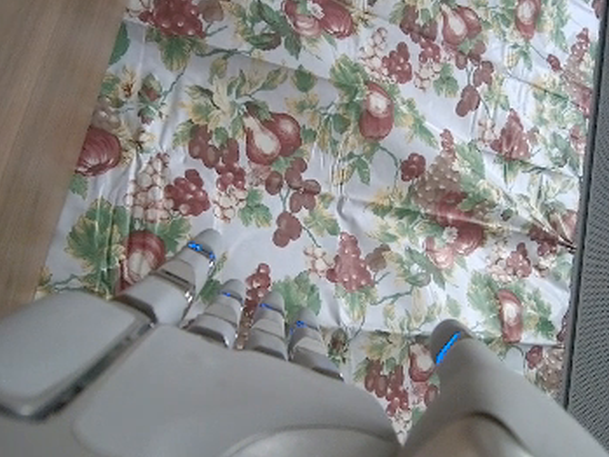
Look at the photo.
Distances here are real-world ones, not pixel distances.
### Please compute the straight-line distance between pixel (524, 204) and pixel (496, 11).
Approximately 33.3 cm.

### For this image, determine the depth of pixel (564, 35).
About 75.6 cm.

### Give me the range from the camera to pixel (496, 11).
Pixel (496, 11) sits about 71.5 cm away.

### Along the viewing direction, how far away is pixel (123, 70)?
It's 54.6 cm away.

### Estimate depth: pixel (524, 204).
Approximately 70.0 cm.

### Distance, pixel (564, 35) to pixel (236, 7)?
Around 64.2 cm.

